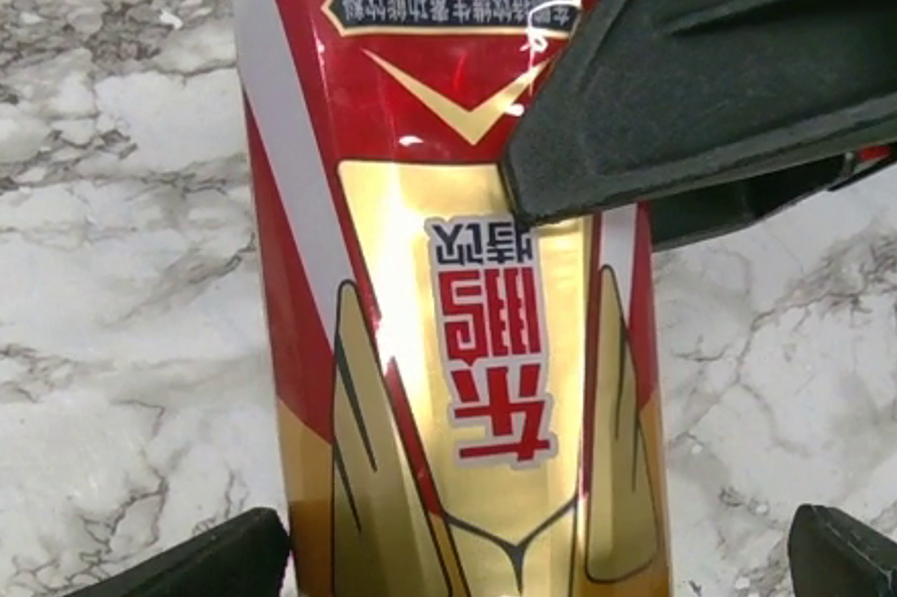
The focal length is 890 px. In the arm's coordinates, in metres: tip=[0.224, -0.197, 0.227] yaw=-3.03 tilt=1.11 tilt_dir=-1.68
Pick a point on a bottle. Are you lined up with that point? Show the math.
Bottle: at (459, 320)
Where the gripper would land if lowered straight down: (535, 524)
Offset right in the image ≈ -0.018 m
Offset up in the image ≈ 0.029 m
Image right, in the arm's axes = (cos(yaw), sin(yaw)) = (cos(-3.03), sin(-3.03)) = (-0.994, -0.111)
Image up, in the arm's axes = (-sin(yaw), cos(yaw)) = (0.111, -0.994)
Move = offset right · image right + offset up · image up = -0.018 · (-0.994, -0.111) + 0.029 · (0.111, -0.994) = (0.021, -0.027) m
Goal = tip + move = (0.224, -0.197) + (0.021, -0.027) = (0.245, -0.224) m
Length of the move = √(0.021² + (-0.027)²) = 0.034 m
Lined up (within 0.02 m)? 0.034 ≥ 0.02, so no
